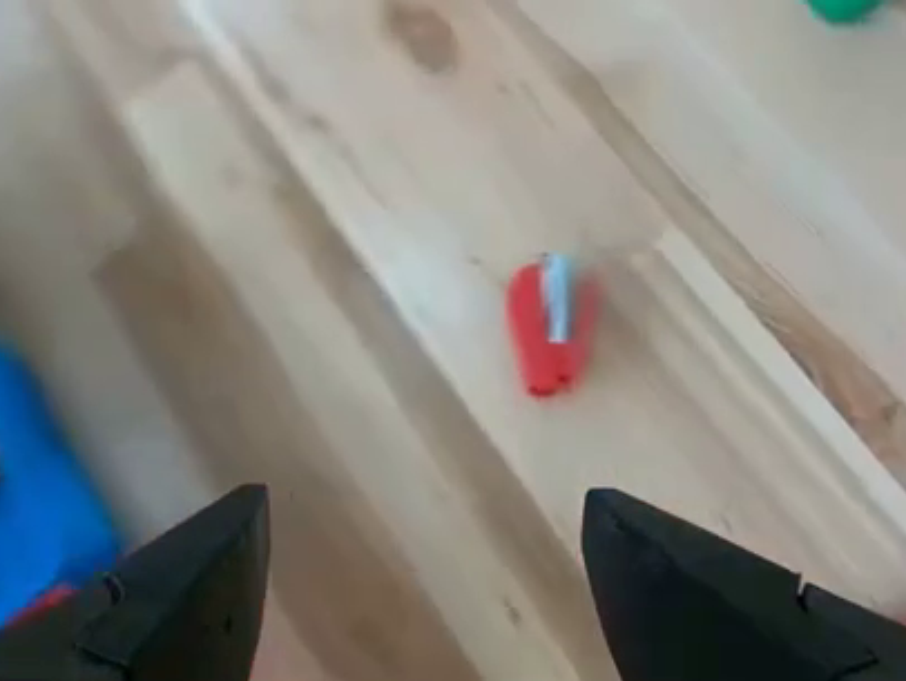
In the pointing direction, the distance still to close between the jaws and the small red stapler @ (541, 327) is 5 in.
